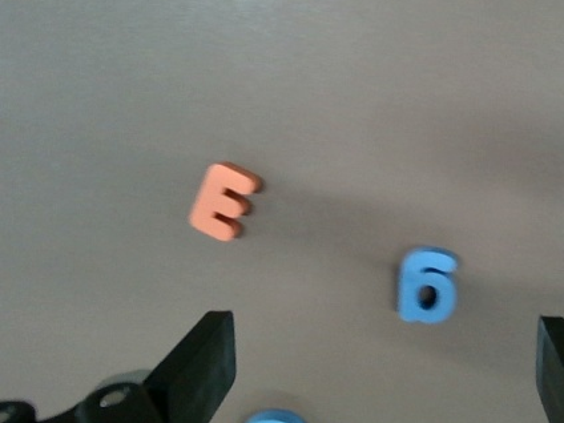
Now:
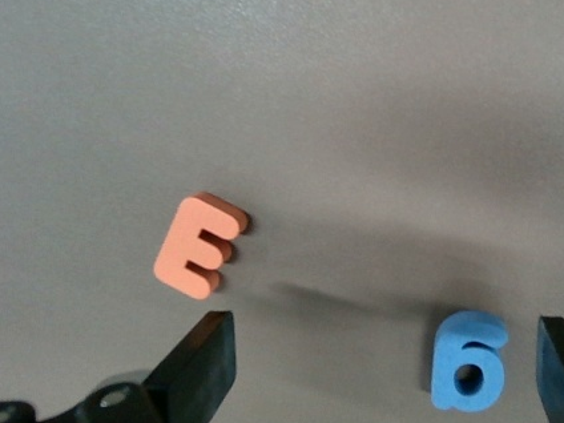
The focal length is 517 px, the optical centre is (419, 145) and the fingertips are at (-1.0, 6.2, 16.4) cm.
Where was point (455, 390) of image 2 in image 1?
[417, 306]
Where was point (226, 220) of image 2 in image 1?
[245, 181]
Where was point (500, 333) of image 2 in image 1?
[451, 261]
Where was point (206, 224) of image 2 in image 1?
[229, 184]
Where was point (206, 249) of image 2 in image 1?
[229, 203]
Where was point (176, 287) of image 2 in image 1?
[205, 232]
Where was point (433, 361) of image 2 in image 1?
[400, 284]
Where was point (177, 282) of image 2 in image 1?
[206, 228]
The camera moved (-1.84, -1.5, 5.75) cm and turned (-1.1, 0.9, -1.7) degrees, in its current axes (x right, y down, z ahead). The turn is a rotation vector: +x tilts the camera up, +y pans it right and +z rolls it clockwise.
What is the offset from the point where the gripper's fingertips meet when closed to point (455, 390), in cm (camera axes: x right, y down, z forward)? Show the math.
Same point in image 1: (417, 306)
Lens distortion: small
Corrected for the turn = (417, 306) rotated by (1.1, -0.9, 1.7) degrees = (404, 295)
Parallax in y = 295 − 390 = -95 px
Pixels from centre = 295 − 145 = 150 px
Depth = (focal length × move down − pixels from centre × move ahead) / parallax = (517 × (-1.5) − 150 × 5.75) / (-95) = (-775.5 − 862.5) / (-95) = -1638 / (-95) = 17.2 cm
Right of the camera = (x − centre x) × depth / focal length = (455 − 419) × 17.2 / 517 = 1.2 cm
Down from the camera = (y − centre y) × depth / focal length = (390 − 145) × 17.2 / 517 = 8.2 cm
From the fingertips = (right, down, depth) − fingertips = (1.2, 8.2, 17.2) − (-1.0, 6.2, 16.4) = (2.2, 2.0, 0.8) cm
Would the fingertips close on that exact spot? no
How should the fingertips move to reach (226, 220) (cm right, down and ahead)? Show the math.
Same point in image 1: (245, 181)
Lens distortion: small
Corrected for the turn = (245, 181) rotated by (1.1, -0.9, 1.7) degrees = (235, 166)
Parallax in y = 166 − 220 = -54 px
Pixels from centre = 166 − 145 = 21 px
Depth = (focal length × move down − pixels from centre × move ahead) / parallax = (517 × (-1.5) − 21 × 5.75) / (-54) = (-775.5 − 120.75) / (-54) = -896.25 / (-54) = 16.6 cm
Right of the camera = (x − centre x) × depth / focal length = (226 − 419) × 16.6 / 517 = -6.2 cm
Down from the camera = (y − centre y) × depth / focal length = (220 − 145) × 16.6 / 517 = 2.4 cm
From the fingertips = (right, down, depth) − fingertips = (-6.2, 2.4, 16.6) − (-1.0, 6.2, 16.4) = (-5.2, -3.8, 0.2) cm
Would the fingertips close on that exact spot? no
